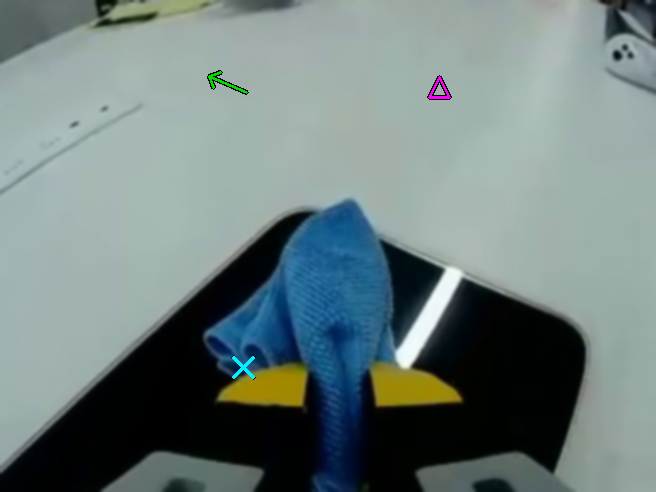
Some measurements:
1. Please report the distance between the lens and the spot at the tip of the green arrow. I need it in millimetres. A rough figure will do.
About 344 mm.
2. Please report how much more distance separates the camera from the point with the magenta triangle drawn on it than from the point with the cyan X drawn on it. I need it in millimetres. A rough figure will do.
About 194 mm.
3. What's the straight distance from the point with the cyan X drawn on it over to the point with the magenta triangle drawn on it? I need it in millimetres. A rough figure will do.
About 296 mm.
